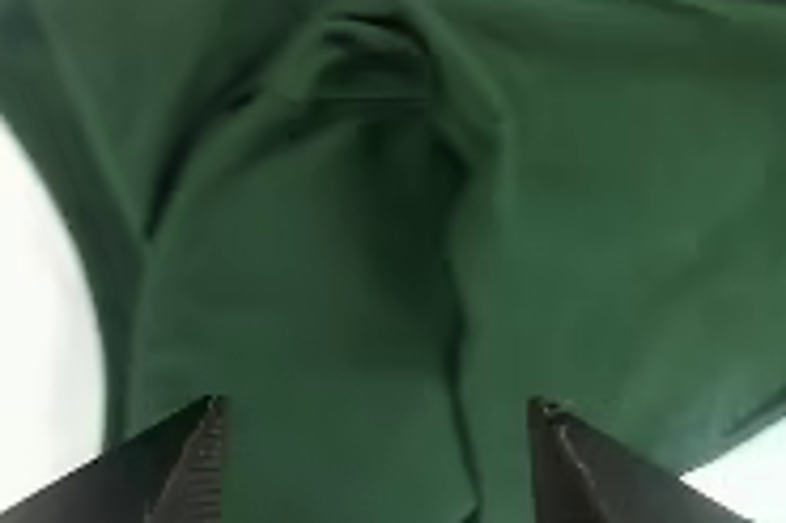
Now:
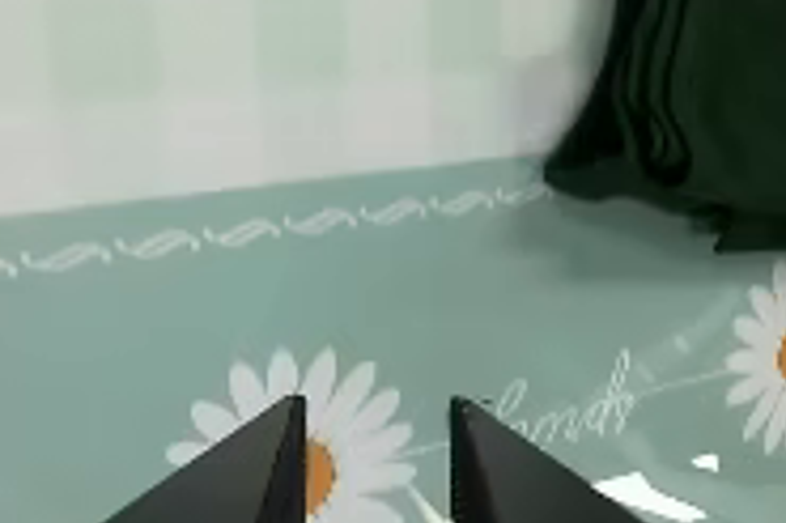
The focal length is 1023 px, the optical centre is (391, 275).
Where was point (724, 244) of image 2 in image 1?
out of view
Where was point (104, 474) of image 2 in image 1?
out of view
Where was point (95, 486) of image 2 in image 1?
out of view
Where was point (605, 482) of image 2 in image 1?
out of view
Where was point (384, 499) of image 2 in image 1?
out of view
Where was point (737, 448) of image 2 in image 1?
out of view
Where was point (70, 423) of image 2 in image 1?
out of view
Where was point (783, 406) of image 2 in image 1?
out of view
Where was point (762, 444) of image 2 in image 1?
out of view
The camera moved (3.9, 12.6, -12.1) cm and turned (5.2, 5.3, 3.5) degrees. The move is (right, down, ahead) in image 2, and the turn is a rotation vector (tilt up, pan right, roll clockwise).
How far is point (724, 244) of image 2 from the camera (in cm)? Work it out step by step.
In image 1: out of view, so can't triangulate
Estimated depth ~ 52.4 cm
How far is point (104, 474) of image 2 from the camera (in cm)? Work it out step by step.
In image 1: out of view, so can't triangulate
Estimated depth ~ 39.4 cm
